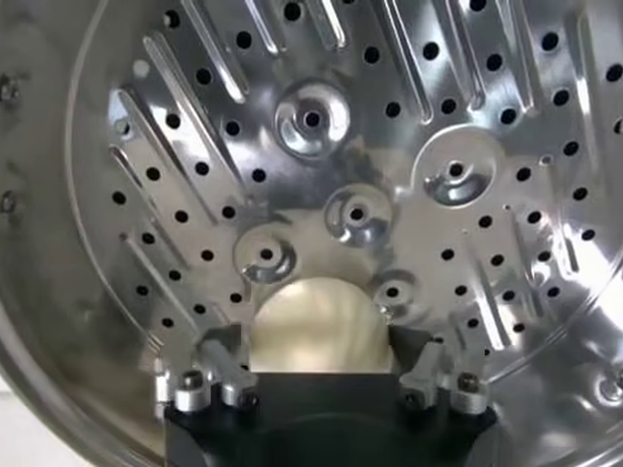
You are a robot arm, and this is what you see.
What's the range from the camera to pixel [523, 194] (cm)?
20.3 cm
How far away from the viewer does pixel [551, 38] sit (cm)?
17.4 cm
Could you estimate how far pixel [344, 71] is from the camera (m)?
0.179 m
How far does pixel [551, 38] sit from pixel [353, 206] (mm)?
106 mm
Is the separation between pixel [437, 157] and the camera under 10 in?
yes
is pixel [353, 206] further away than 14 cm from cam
yes
